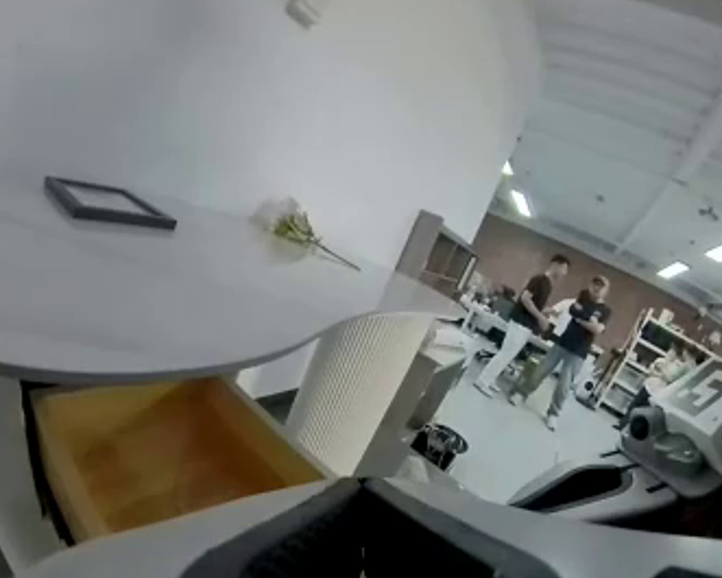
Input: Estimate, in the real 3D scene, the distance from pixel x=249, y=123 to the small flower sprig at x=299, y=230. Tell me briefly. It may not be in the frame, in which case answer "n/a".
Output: My estimate is 1.0 ft.
